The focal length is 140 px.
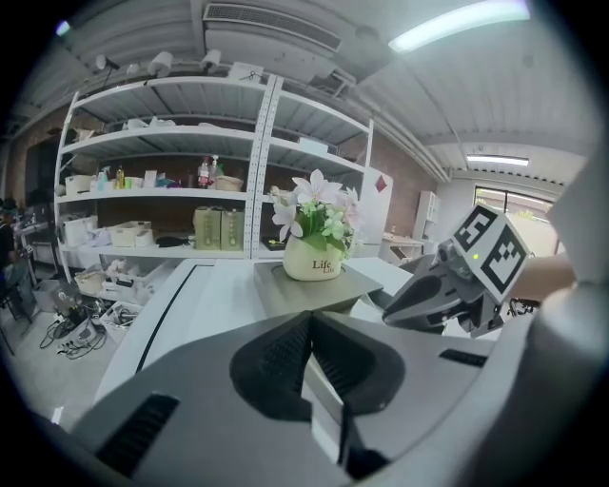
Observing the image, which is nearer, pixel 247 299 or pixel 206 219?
pixel 247 299

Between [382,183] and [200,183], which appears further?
[382,183]

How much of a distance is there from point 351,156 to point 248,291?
223.2 centimetres

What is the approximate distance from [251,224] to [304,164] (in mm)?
867

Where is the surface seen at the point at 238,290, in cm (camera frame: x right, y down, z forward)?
(-14.9, 10.4, 28.7)

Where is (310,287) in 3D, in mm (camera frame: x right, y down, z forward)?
(7, 80, 251)

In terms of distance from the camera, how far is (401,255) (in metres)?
1.943

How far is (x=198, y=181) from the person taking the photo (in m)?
0.793

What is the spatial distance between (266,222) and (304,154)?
866 mm

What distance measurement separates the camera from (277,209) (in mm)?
240

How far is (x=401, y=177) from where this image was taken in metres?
2.424

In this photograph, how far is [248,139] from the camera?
799mm

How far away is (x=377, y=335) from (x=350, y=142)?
7.849 feet

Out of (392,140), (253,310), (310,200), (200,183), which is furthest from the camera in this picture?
(392,140)

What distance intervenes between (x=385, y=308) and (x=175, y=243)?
1334 mm

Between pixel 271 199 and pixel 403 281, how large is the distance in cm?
92.4

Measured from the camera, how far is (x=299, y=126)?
1.282 meters

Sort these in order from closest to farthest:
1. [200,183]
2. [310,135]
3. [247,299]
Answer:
[247,299]
[200,183]
[310,135]

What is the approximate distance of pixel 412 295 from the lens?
0.177m

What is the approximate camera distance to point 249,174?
87.4 cm

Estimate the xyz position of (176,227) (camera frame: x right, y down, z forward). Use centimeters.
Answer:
(-140.5, -16.5, 123.4)

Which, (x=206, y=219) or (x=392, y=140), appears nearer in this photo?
(x=206, y=219)

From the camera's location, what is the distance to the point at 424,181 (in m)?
2.862
